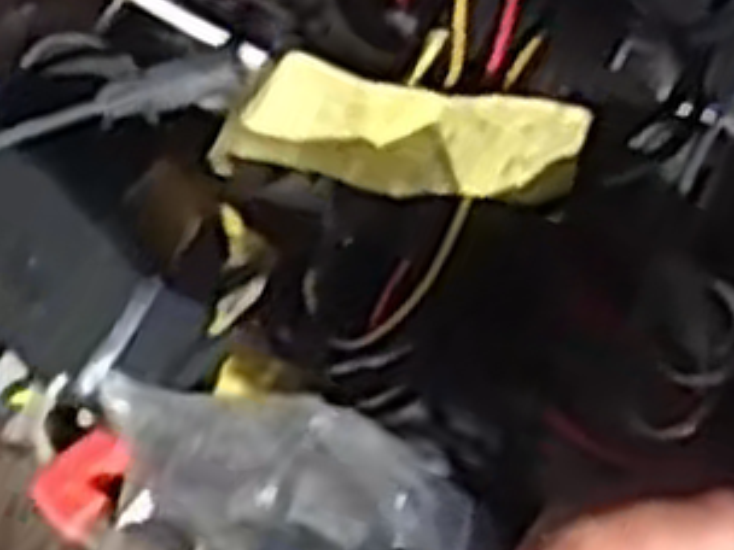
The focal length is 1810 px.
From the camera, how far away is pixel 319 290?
14.89 inches

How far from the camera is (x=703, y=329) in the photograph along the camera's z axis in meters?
0.356

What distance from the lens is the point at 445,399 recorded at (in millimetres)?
385

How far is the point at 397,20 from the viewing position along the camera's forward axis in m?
0.413

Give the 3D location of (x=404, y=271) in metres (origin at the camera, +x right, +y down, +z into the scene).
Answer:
(0.008, -0.001, 0.378)

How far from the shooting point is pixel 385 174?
38.0 cm

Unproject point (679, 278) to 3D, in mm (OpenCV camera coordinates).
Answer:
(65, 1, 371)

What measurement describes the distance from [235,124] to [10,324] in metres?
0.066

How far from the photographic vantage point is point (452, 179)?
37.7cm

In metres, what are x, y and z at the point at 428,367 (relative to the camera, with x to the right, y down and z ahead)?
(0.013, 0.020, 0.385)

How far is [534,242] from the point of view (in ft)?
1.286

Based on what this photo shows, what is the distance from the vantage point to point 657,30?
392 mm

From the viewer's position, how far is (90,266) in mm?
386
